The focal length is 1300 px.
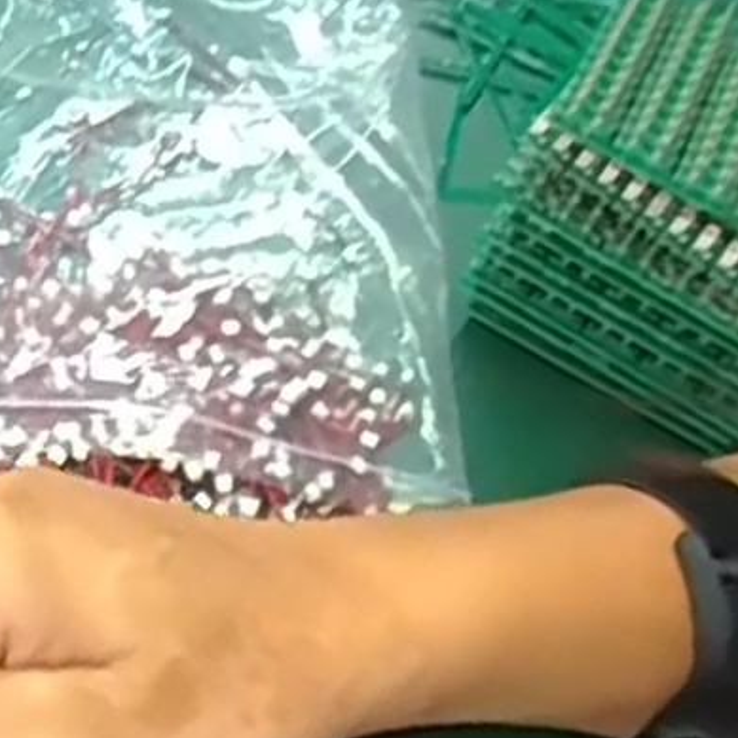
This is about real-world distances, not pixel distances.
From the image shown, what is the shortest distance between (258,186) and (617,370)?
12.7 cm

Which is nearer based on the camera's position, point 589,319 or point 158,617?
point 158,617

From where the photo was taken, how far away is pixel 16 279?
14.55 inches

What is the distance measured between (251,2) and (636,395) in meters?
0.198

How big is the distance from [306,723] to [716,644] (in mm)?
91

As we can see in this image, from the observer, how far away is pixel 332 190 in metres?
0.426

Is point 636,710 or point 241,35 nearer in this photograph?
point 636,710

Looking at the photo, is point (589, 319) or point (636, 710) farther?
point (589, 319)

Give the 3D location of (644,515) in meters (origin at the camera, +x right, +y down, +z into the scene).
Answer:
(0.060, 0.031, 0.303)

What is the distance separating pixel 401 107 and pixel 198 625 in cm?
24.7

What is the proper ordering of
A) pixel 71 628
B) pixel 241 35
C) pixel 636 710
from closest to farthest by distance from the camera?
pixel 71 628 < pixel 636 710 < pixel 241 35

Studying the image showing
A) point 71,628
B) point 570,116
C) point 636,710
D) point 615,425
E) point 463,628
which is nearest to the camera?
point 71,628

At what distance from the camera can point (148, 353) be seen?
13.47 inches

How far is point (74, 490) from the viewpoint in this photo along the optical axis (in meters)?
0.265

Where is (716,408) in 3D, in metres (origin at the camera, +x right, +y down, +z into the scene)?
(0.096, 0.010, 0.381)

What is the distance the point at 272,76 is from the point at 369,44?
43 millimetres

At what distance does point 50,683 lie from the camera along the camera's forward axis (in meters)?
0.242

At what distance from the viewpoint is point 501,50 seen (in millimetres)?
483

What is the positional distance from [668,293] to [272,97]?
0.157 metres

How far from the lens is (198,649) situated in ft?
0.815

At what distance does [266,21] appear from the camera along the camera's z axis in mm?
462

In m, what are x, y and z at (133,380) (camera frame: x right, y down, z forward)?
(-0.062, 0.003, 0.341)

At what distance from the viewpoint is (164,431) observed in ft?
1.114
